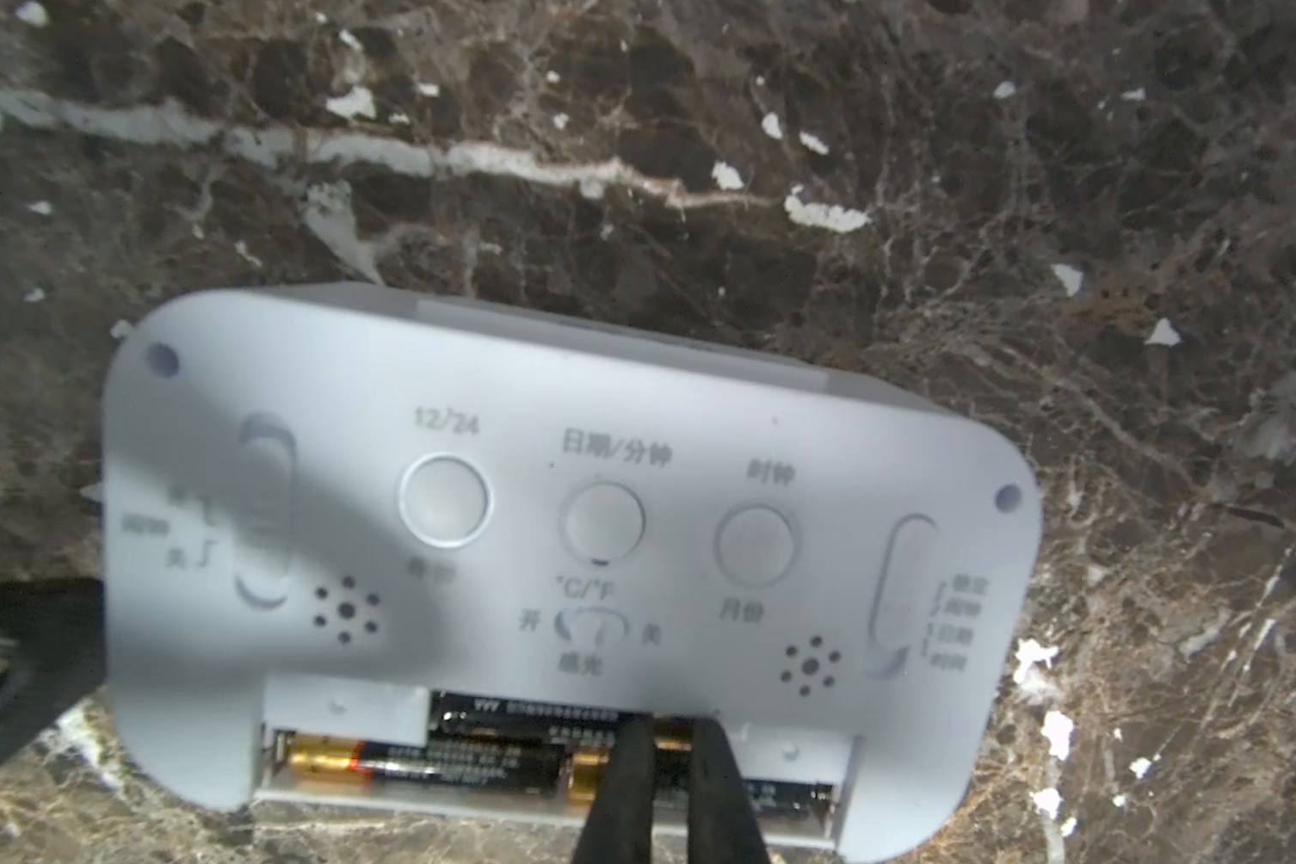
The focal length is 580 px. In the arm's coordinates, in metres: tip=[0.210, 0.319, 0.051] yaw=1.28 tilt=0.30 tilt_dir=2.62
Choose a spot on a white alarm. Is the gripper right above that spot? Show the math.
White alarm: at (562, 512)
Spot straight below the gripper: (669, 746)
Gap right in the picture ≈ -0.016 m
Gap up in the picture ≈ 0.039 m
Picture right, in the arm's axes = (cos(yaw), sin(yaw)) = (cos(1.28), sin(1.28)) = (0.287, 0.958)
Picture up, in the arm's axes = (-sin(yaw), cos(yaw)) = (-0.958, 0.287)
Move = gap right × picture right + gap up × picture up = -0.016 × (0.287, 0.958) + 0.039 × (-0.958, 0.287) = (-0.042, -0.004) m
Goal = tip + move = (0.210, 0.319) + (-0.042, -0.004) = (0.168, 0.315) m
Distance to move = √((-0.042)² + (-0.004)²) = 0.042 m
Lined up (within 0.02 m)? 0.042 ≥ 0.02, so no
